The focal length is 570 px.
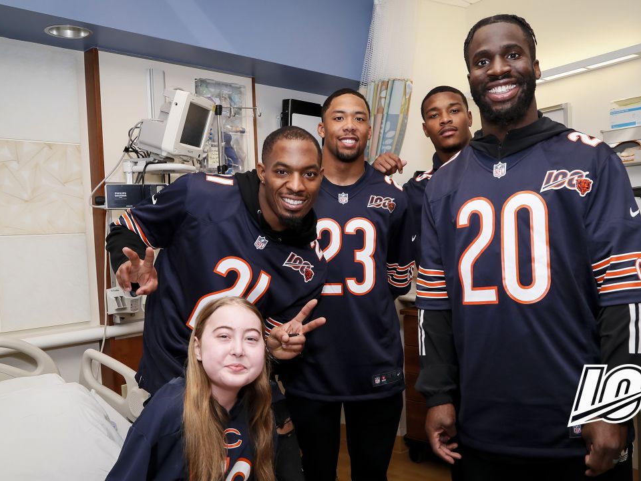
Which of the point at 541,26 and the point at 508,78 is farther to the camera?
the point at 541,26

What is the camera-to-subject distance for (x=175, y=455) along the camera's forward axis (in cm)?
135

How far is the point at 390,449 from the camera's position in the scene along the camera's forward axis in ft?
6.30

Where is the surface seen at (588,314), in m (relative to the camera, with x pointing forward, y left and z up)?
(1.20, -0.57, -0.16)

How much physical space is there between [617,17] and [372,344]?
240 centimetres

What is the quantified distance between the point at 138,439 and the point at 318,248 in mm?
801

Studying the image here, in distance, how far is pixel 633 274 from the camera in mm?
1121

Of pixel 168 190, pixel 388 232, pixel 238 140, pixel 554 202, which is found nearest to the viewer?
pixel 554 202

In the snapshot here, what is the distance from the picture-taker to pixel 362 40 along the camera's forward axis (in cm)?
361

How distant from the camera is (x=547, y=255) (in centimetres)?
121

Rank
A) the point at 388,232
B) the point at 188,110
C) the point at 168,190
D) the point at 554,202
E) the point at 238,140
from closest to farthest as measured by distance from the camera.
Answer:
the point at 554,202 → the point at 168,190 → the point at 388,232 → the point at 188,110 → the point at 238,140

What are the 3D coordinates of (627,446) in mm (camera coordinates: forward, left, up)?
(1176, -649, -434)

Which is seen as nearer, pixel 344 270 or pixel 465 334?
pixel 465 334

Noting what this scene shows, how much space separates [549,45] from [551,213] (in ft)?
8.67

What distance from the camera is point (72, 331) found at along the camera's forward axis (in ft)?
9.08

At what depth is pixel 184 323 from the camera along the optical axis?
1681 millimetres

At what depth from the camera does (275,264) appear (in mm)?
1782

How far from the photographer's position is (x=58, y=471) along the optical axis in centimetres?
175

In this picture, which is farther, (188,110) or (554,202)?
(188,110)

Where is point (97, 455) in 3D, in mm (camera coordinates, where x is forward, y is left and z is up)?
(1858, 718, -692)

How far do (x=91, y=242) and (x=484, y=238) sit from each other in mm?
2250

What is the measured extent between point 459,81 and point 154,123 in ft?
7.31

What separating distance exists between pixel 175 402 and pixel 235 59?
2.21 metres
